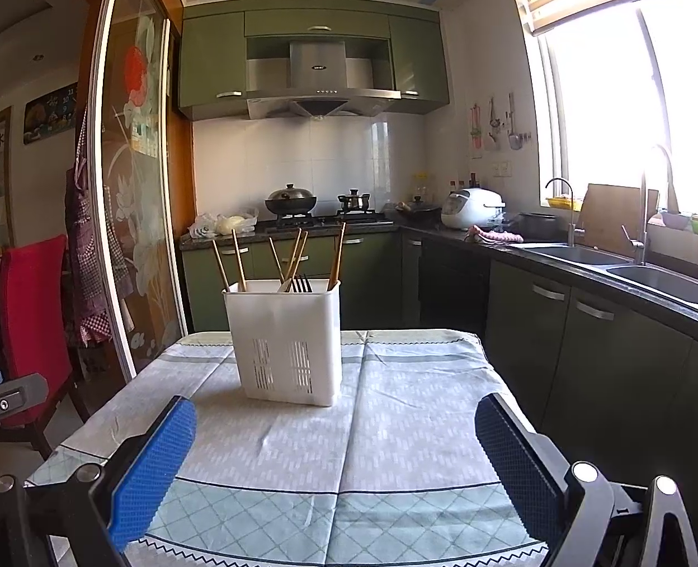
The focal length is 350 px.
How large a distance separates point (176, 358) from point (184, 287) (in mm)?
1409

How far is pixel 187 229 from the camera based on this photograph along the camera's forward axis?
2031 millimetres

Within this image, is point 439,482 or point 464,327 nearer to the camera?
point 439,482

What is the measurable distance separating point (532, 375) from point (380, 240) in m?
1.228

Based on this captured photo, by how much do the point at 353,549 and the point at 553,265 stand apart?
2.977ft

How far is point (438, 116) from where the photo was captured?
2291mm

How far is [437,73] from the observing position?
200.3 cm

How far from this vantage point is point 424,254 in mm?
1718

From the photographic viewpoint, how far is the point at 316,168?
235.8 cm

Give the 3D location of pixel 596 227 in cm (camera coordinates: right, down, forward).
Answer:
(102.4, -24.6, 114.5)

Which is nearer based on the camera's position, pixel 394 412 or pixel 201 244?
pixel 394 412

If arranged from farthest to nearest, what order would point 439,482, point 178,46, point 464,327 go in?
point 178,46 > point 464,327 > point 439,482

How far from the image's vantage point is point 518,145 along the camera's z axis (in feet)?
5.342

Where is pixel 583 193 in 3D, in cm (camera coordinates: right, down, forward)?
(115.1, -45.8, 137.0)

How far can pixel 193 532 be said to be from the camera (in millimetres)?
226

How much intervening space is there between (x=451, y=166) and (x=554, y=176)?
0.844 metres

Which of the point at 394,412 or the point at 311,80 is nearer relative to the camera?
the point at 394,412

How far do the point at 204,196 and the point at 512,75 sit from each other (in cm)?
212.9

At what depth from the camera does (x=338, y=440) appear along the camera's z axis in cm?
36.6

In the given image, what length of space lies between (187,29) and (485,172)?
2.104 m

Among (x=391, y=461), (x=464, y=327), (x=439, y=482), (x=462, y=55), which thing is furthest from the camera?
(x=462, y=55)

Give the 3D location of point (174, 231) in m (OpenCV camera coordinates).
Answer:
(-0.985, -0.307, 1.767)

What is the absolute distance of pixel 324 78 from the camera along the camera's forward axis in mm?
1937
